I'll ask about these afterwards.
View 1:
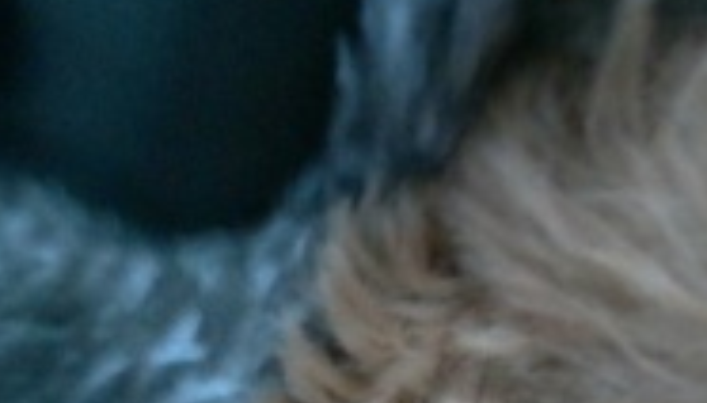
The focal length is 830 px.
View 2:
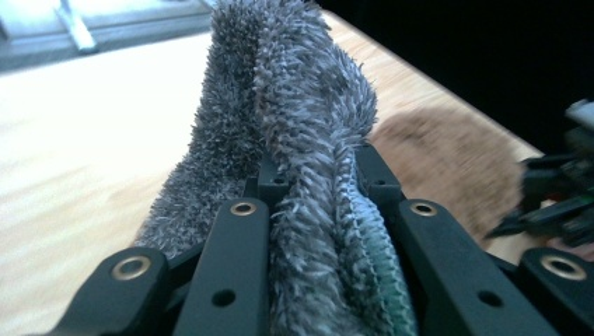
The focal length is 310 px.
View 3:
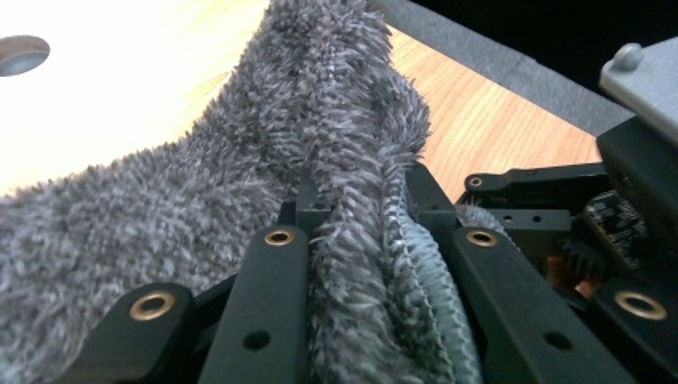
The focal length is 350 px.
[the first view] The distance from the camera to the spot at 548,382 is 63 millimetres.
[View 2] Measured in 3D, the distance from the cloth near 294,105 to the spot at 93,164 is 266 millimetres.
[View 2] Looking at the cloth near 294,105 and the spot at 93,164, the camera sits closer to the cloth near 294,105.
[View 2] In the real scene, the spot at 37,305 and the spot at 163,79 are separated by 269 millimetres, point to point.
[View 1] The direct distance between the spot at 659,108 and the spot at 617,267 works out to 13 millimetres.
